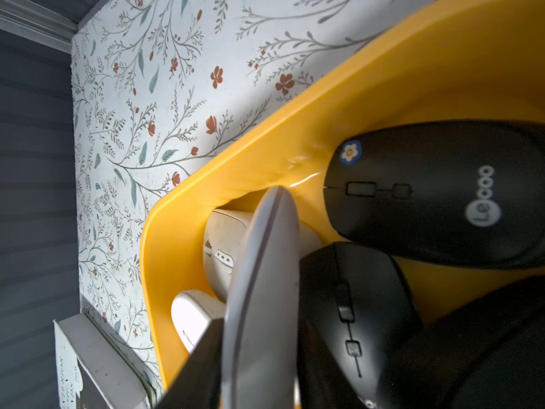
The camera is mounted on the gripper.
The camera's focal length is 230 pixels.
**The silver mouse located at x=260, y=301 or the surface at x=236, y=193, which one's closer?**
silver mouse located at x=260, y=301

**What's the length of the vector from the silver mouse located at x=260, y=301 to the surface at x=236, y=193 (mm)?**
99

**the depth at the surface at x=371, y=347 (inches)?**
4.0

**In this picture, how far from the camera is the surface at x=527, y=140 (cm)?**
8.1

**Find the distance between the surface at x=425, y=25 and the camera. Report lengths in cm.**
6.4

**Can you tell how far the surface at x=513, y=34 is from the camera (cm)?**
6.8

